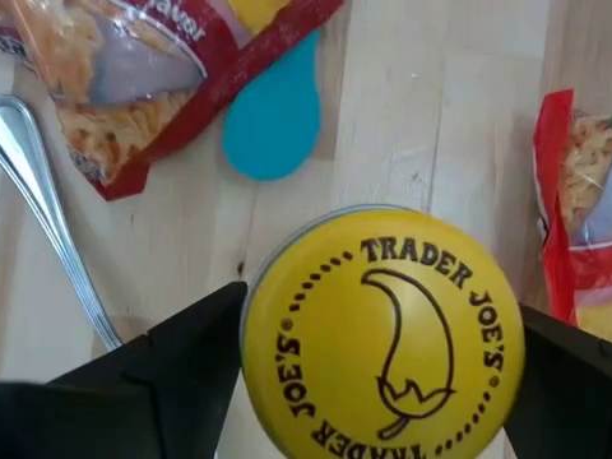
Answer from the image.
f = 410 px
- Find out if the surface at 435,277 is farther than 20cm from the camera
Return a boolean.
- False
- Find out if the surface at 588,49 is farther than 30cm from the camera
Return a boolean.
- False
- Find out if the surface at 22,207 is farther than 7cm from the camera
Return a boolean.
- True
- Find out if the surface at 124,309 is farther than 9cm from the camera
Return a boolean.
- True
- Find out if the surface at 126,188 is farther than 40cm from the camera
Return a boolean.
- False
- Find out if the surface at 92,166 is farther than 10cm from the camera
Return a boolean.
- True
